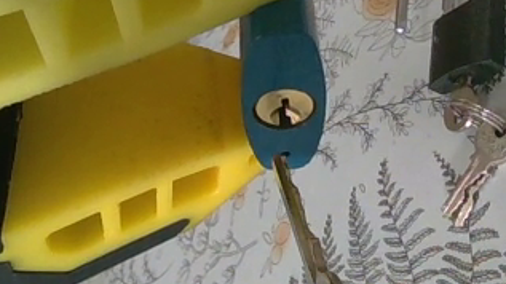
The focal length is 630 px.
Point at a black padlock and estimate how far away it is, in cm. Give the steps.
Position in the image: (470, 39)
Edge pixels: (467, 0), (467, 86)
Apparent size = 86 - 0 = 86 px
Physical size ≈ 3.1 cm
Depth = focal length * physical size / apparent size = 630 * 3.1 / 86 = 22.7 cm
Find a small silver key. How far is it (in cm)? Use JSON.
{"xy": [495, 145], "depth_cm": 20.2}
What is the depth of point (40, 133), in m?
0.12
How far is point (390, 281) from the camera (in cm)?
22.3
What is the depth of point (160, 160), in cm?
11.8
